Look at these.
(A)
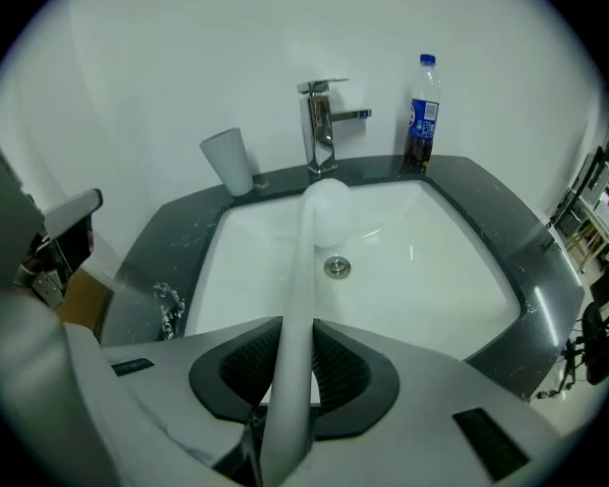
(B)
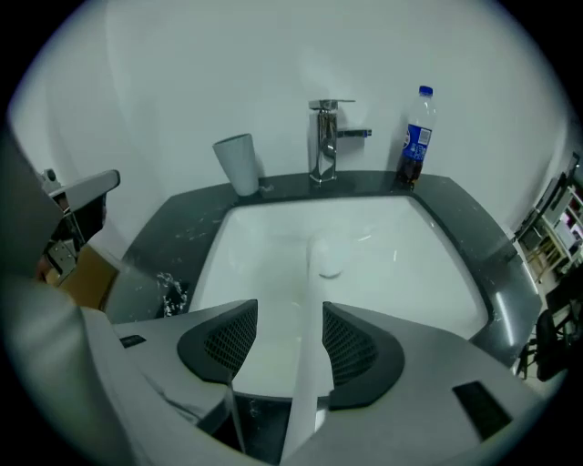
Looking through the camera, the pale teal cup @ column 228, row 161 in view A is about 26.9 cm away.
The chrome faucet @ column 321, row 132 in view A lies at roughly 29.1 cm from the camera.
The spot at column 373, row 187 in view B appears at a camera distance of 33.6 cm.
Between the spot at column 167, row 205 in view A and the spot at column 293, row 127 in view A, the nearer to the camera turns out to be the spot at column 293, row 127 in view A.
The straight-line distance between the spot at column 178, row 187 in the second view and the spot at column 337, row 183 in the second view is 52.8 cm.
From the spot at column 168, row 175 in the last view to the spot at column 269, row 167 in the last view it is 35.5 cm.
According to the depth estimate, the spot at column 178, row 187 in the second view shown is 39.6 cm from the camera.
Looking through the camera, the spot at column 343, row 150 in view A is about 39.7 cm away.
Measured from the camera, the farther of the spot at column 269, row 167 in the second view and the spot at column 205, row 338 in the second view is the spot at column 269, row 167 in the second view.
